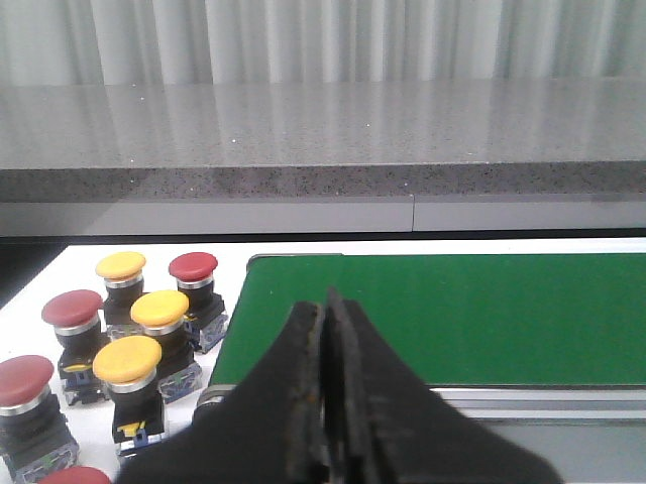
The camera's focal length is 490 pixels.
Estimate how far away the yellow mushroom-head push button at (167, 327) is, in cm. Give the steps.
Real span ≈ 8.0 cm
Edges: (154, 292), (191, 391)
Span in the image = √((191 - 154)² + (391 - 292)²) = 106 px
Distance = focal length × real span / span in the image = 490 × 8.0 / 106 = 37.0 cm
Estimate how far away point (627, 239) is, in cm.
57.1
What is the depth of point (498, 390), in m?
0.269
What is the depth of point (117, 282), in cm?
39.1
